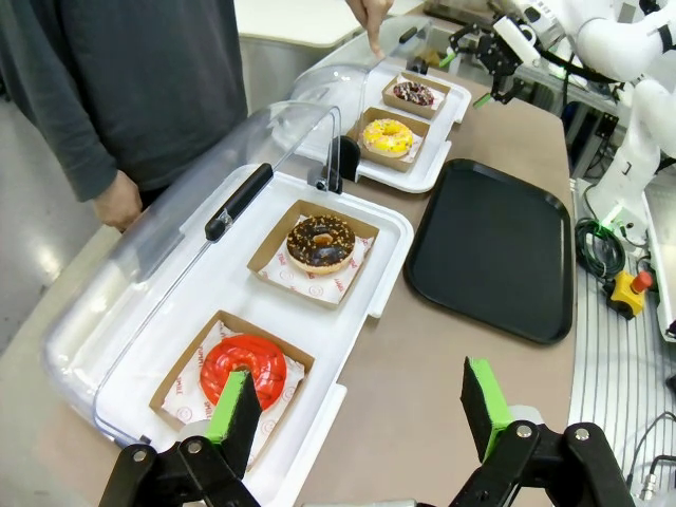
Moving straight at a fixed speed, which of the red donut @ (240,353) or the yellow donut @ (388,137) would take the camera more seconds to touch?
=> the yellow donut
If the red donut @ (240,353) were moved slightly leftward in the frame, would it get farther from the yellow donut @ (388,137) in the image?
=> yes
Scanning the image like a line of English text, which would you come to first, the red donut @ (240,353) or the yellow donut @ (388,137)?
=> the red donut
